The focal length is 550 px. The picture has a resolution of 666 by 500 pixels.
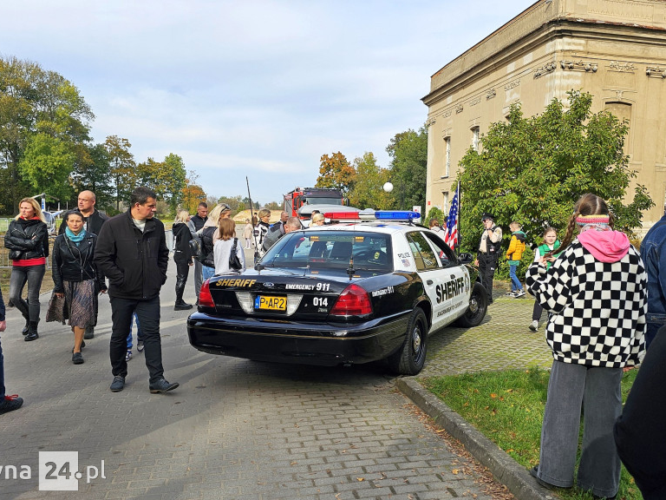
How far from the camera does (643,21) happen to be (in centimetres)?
2530

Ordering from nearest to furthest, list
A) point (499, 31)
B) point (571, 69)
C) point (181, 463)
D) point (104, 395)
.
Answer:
1. point (181, 463)
2. point (104, 395)
3. point (571, 69)
4. point (499, 31)

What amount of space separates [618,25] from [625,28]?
1.63 ft

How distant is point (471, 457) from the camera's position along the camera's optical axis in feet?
13.8

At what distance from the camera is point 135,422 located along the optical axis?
5006 mm

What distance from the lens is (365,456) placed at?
4242mm

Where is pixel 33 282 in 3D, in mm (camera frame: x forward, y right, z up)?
(8486, -4416, -482)

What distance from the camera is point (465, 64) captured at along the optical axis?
34466mm

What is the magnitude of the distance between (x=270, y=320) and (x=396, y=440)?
1.76 m

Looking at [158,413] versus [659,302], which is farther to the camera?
[158,413]

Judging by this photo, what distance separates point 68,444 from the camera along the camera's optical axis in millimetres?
4516

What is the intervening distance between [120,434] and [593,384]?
3721mm

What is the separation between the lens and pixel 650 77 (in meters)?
25.3

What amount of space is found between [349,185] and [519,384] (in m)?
63.3

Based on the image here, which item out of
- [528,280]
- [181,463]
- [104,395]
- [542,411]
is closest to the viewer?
[528,280]

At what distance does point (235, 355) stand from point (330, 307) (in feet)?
3.79

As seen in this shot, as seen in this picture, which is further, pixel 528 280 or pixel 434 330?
pixel 434 330

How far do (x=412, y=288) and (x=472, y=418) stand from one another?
1813 millimetres

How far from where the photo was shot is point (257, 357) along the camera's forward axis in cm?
560

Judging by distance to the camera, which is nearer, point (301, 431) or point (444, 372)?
point (301, 431)

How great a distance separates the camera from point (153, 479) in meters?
3.88

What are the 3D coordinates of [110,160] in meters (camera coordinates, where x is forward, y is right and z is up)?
(81.69, -31.82, 12.89)

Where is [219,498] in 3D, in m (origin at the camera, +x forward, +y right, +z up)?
(3.60, -0.72, -1.59)
